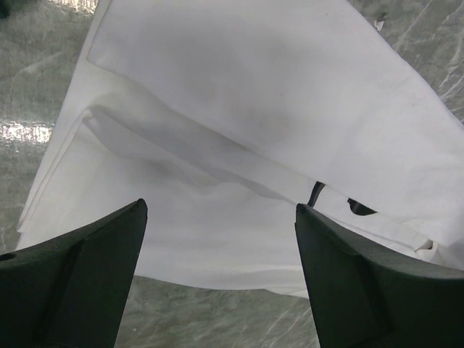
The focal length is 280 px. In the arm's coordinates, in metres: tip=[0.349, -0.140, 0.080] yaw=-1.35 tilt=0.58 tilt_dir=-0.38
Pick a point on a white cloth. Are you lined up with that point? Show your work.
White cloth: at (210, 109)
Where the gripper would land: (191, 164)
Error right in the picture ≈ 0.015 m
Error up in the picture ≈ 0.040 m
Picture right, in the arm's axes = (cos(yaw), sin(yaw)) = (cos(-1.35), sin(-1.35)) = (0.219, -0.976)
Picture up, in the arm's axes = (-sin(yaw), cos(yaw)) = (0.976, 0.219)
Move = error right × picture right + error up × picture up = 0.015 × (0.219, -0.976) + 0.040 × (0.976, 0.219) = (0.042, -0.006) m
Target = tip + move = (0.349, -0.140) + (0.042, -0.006) = (0.391, -0.146) m
Length of the move = √(0.042² + (-0.006)²) = 0.042 m
Lined up (within 0.02 m)? 0.042 ≥ 0.02, so no
